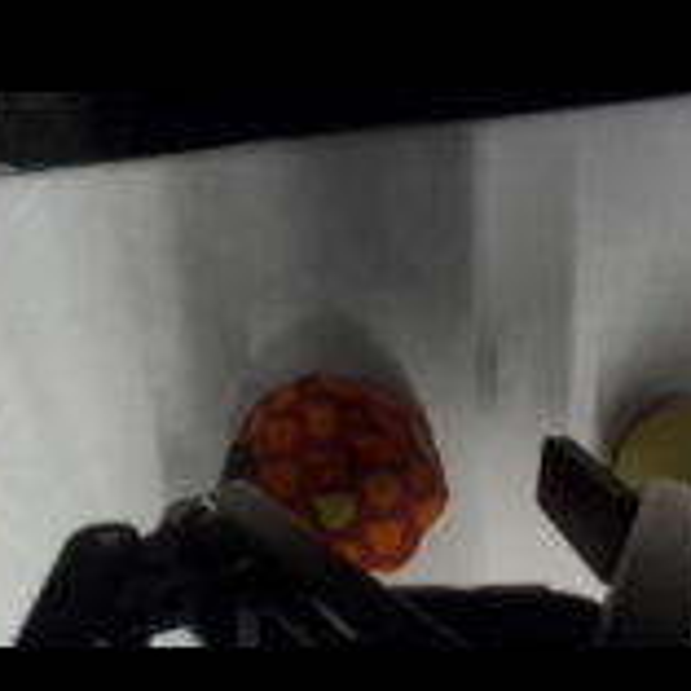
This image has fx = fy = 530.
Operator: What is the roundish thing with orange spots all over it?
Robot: It looks like a bumpy, dark red ball or toy fruit covered in orange patches.
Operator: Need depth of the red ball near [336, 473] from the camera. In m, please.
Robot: ~0.152 m
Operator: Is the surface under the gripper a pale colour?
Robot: Yes, it's whitish grey.
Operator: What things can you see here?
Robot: There is a red and orange patterned round object, part of a yellowish round object, and a dark gripper over a pale surface.
